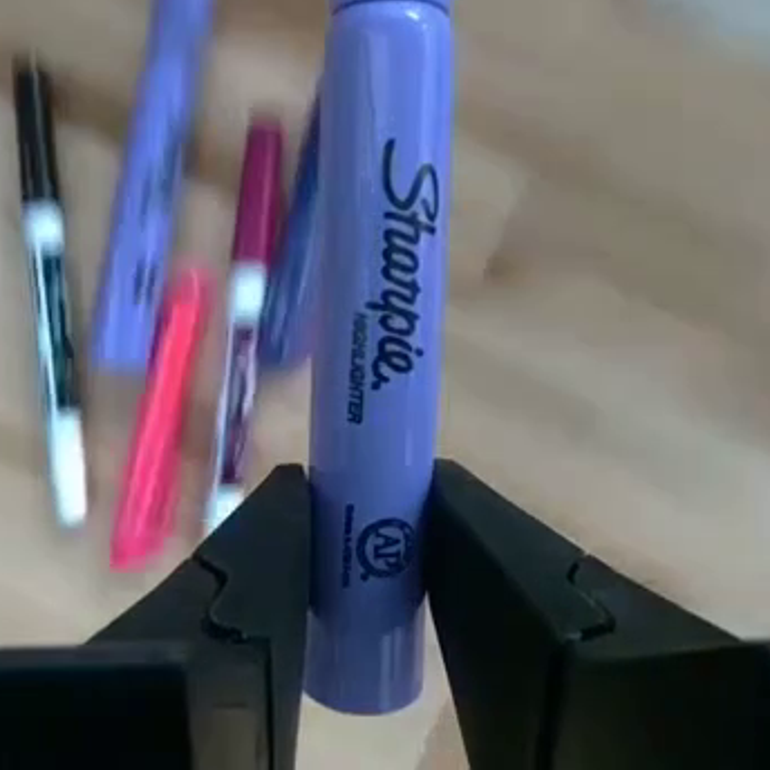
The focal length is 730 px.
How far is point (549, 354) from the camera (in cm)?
20.7
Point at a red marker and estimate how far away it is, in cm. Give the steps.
Pixel: (151, 468)
Edges: (136, 566), (192, 269)
Size in pixels = √((192 - 136)² + (566 - 269)²) = 302 px
Physical size ≈ 8.6 cm
Distance = focal length × physical size / size in pixels = 730 × 8.6 / 302 = 20.8 cm
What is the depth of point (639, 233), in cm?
20.7
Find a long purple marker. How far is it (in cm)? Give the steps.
Pixel: (386, 108)
Edges: (316, 336), (439, 340)
Size in pixels = √((439 - 316)² + (340 - 336)²) = 123 px
Physical size ≈ 1.5 cm
Distance = focal length × physical size / size in pixels = 730 × 1.5 / 123 = 8.9 cm
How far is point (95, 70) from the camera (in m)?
0.222
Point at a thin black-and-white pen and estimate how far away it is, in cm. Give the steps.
Pixel: (43, 213)
Edges: (28, 56), (71, 527)
Size in pixels = √((71 - 28)² + (527 - 56)²) = 473 px
Physical size ≈ 14.2 cm
Distance = focal length × physical size / size in pixels = 730 × 14.2 / 473 = 21.9 cm
